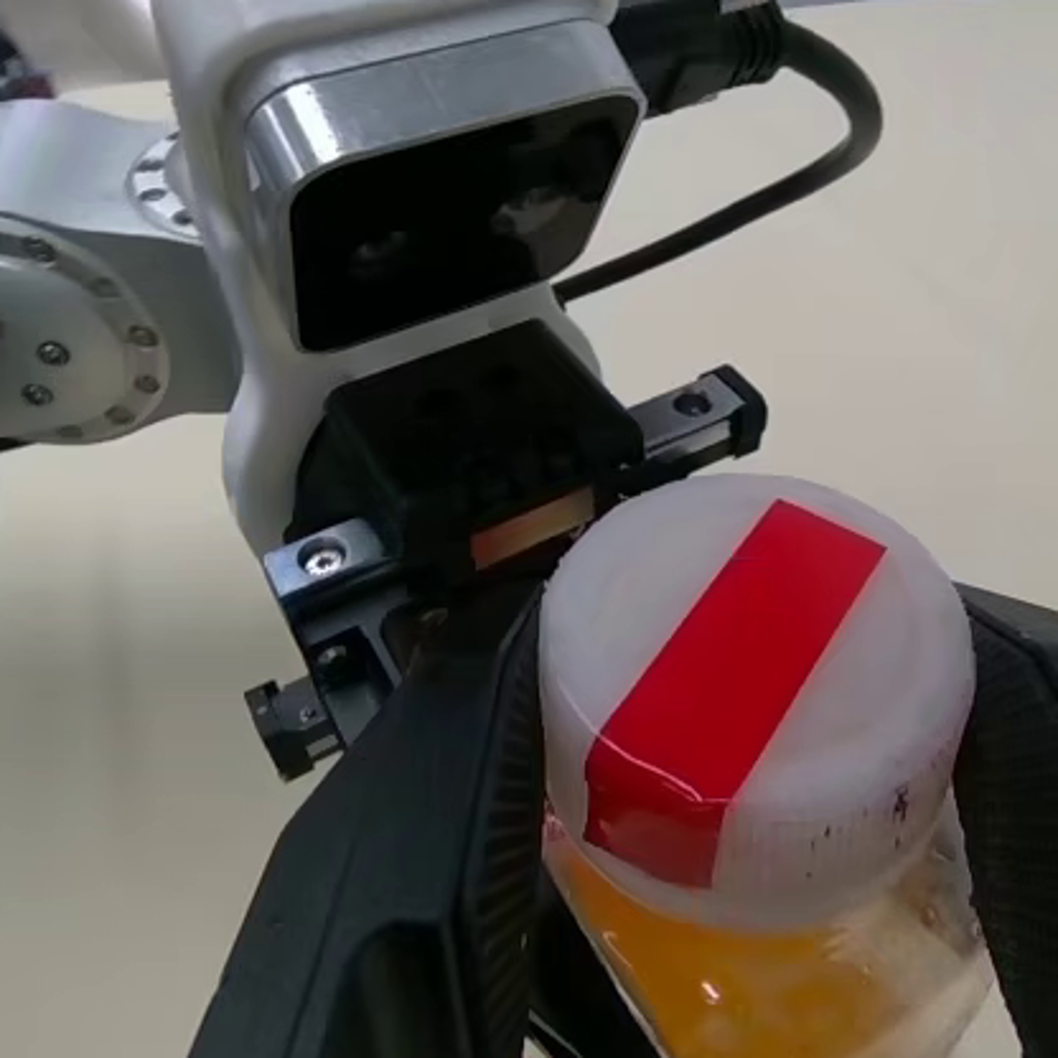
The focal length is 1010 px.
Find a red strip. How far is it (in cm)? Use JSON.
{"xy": [670, 759], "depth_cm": 8.0}
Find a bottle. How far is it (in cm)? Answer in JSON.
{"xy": [756, 649], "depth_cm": 8.6}
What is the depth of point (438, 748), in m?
0.071
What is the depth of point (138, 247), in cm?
19.1
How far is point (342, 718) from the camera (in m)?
0.129
